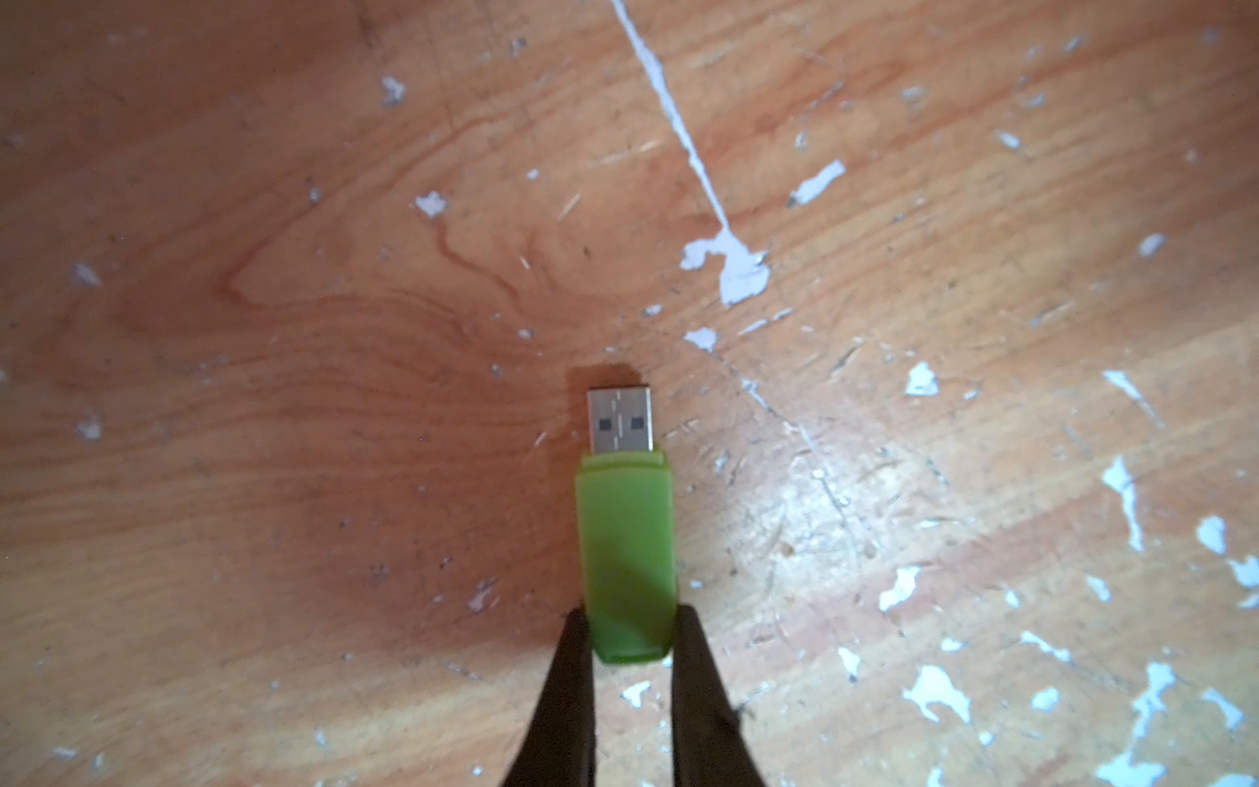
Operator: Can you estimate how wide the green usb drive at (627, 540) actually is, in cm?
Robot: 1.8 cm, roughly.
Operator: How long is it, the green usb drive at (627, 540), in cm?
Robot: Roughly 5.3 cm at its longest.
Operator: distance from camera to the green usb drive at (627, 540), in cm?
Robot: Estimated at 8.7 cm.
